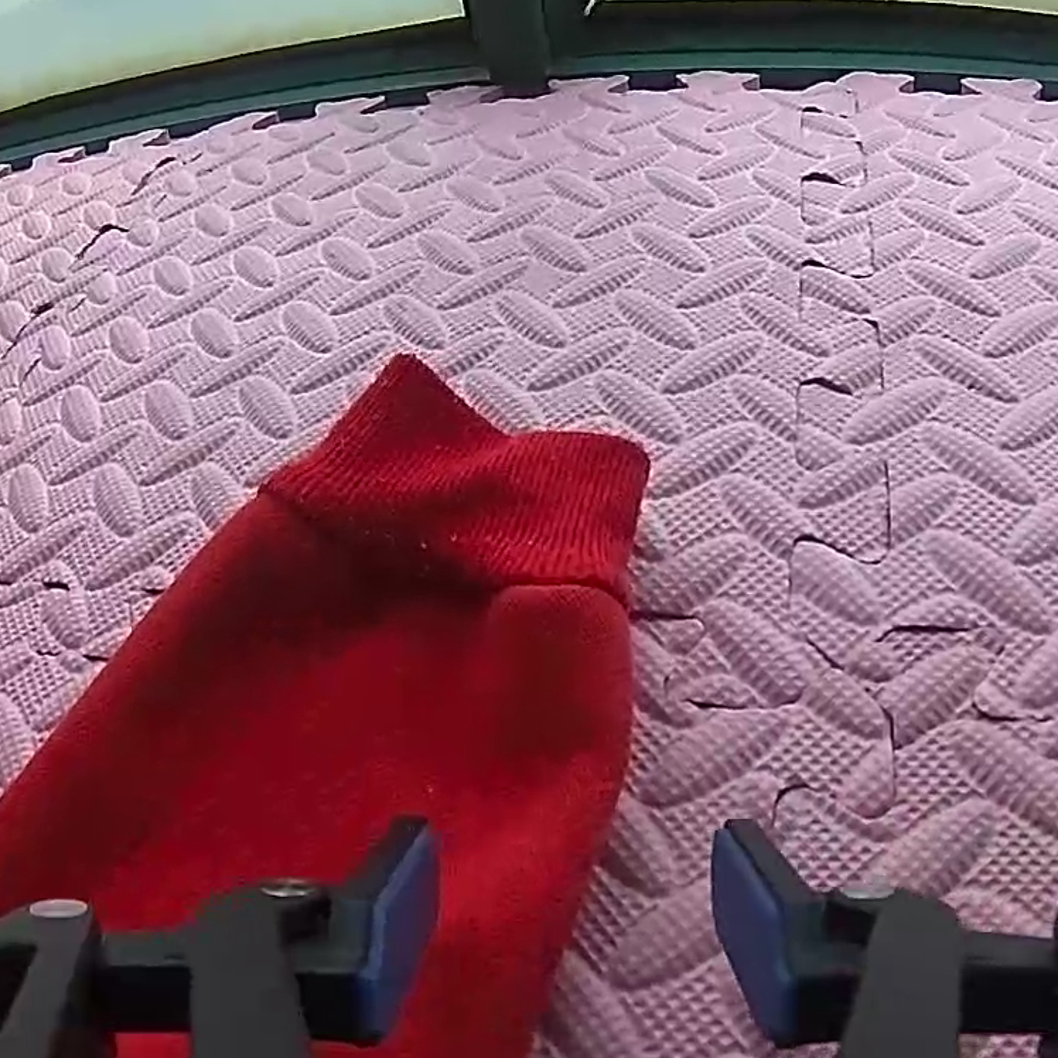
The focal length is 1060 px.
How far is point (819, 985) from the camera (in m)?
0.09
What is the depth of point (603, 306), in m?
0.30
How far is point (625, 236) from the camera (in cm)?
31.9
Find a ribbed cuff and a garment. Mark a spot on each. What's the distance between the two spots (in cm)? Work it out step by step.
Ribbed cuff: at (410, 473), depth ≈ 21.8 cm
Garment: at (402, 632), depth ≈ 21.1 cm
Difference across the image ≈ 3.3 cm
Depth difference = 21.8 - 21.1 = 0.7 cm
Distance = sqrt(difference across the image^2 + depth difference^2) = sqrt(3.3^2 + 0.7^2) = 3.4 cm
